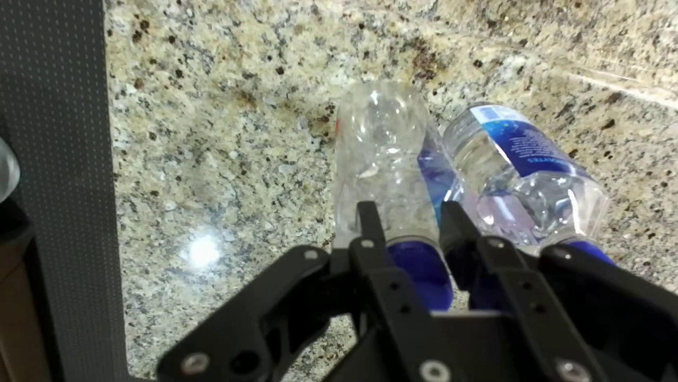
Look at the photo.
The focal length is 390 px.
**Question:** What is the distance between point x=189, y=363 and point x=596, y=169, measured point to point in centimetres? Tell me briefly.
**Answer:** Straight line: 38.4 cm.

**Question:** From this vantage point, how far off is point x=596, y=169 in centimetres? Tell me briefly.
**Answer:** 35.4 cm, roughly.

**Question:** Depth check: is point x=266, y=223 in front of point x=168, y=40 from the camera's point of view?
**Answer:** no

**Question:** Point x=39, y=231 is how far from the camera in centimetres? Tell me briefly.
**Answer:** It's about 158.1 cm away.

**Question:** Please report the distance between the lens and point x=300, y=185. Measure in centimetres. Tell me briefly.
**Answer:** 35.9 cm or so.

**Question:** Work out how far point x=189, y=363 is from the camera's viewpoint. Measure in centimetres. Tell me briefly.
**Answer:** Its depth is about 7.9 cm.

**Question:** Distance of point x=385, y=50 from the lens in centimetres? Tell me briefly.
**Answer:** Somewhere near 29.7 cm.

